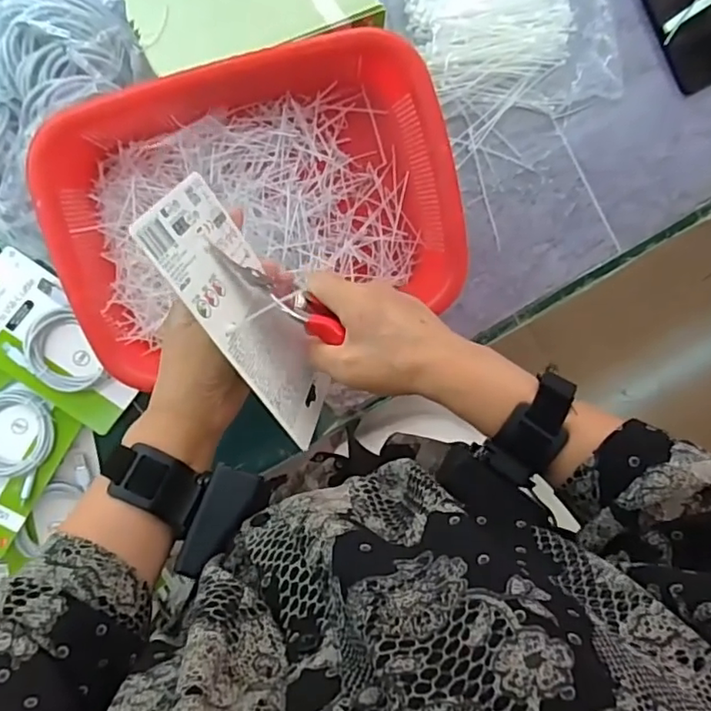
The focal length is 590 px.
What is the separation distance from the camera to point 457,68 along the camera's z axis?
550 millimetres

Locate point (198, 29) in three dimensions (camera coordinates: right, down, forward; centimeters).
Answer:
(-12.2, -25.3, 45.8)

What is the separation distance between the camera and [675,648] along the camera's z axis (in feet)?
0.779

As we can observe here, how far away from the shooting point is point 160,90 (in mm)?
476

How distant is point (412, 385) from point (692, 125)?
440 mm

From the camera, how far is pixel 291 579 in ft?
0.971

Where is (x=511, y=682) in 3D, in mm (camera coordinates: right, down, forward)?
(52, 109, 196)

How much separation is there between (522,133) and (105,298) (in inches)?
16.67

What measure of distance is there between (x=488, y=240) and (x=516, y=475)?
11.49 inches

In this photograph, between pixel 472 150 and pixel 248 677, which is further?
pixel 472 150

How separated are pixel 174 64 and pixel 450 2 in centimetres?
25.7

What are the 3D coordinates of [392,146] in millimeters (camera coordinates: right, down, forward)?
(35, -196, 552)

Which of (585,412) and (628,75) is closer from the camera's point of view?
(585,412)

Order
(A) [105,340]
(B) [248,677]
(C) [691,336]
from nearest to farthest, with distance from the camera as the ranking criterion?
(B) [248,677] < (A) [105,340] < (C) [691,336]

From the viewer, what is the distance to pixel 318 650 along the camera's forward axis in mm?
260

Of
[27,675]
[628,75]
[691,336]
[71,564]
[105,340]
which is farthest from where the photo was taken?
[691,336]

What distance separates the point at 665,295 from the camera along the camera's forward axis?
1.874m

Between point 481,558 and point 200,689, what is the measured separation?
0.125m

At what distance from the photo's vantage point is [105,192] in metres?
0.533

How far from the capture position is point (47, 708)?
0.932 feet

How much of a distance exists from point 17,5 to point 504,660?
0.554 metres

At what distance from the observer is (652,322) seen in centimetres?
195.5
